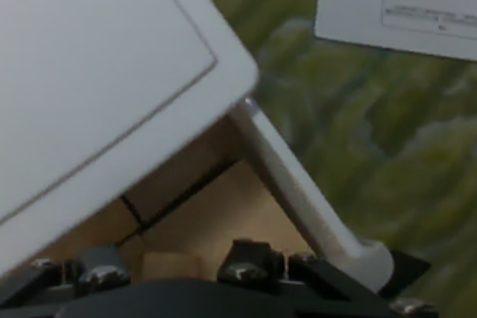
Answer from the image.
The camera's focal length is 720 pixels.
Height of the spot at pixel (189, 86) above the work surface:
0.199 m
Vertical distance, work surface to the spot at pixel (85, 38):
0.200 m
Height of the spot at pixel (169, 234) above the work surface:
0.152 m
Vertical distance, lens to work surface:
0.434 m
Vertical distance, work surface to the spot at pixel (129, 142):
0.199 m
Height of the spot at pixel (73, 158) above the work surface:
0.199 m
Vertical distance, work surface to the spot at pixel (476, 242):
0.000 m
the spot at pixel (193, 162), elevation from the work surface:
0.154 m
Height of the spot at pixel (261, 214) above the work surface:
0.153 m
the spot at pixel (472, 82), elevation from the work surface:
0.000 m
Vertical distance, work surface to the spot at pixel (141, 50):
0.200 m
